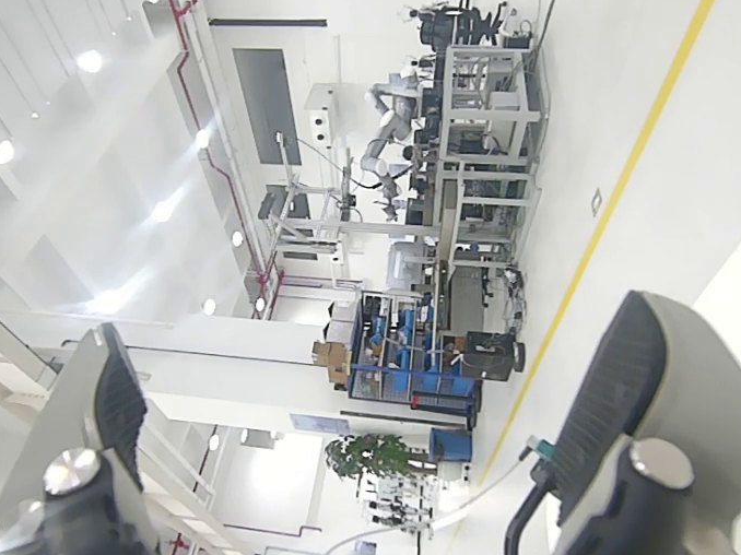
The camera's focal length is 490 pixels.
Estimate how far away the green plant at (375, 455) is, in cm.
626.3
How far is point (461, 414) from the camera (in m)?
5.683
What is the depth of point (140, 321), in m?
6.562
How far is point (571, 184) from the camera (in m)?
3.155
